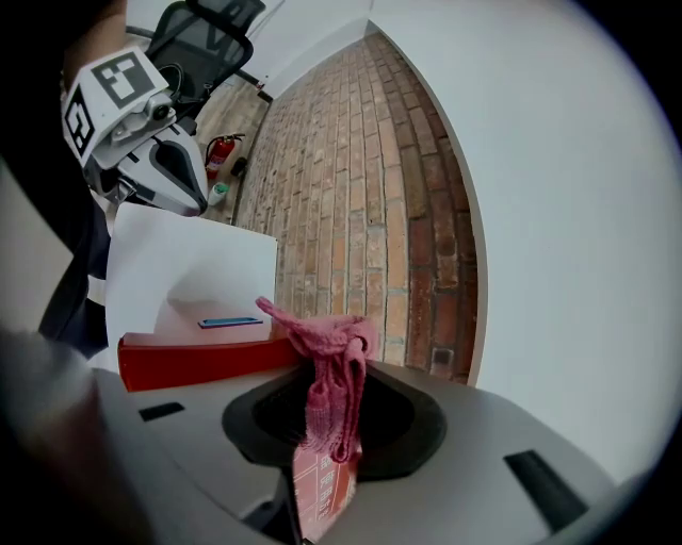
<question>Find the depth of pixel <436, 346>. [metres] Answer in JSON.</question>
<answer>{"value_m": 0.306}</answer>
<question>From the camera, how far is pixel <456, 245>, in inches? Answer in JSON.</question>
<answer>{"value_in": 11.8}</answer>
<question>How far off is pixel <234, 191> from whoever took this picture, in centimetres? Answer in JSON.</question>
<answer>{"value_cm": 112.4}</answer>
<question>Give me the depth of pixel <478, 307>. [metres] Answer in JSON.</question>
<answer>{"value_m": 0.214}</answer>
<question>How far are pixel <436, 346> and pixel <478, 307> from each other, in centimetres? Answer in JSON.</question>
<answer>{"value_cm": 14.0}</answer>
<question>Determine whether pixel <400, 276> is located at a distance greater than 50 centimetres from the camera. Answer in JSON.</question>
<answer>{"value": false}</answer>
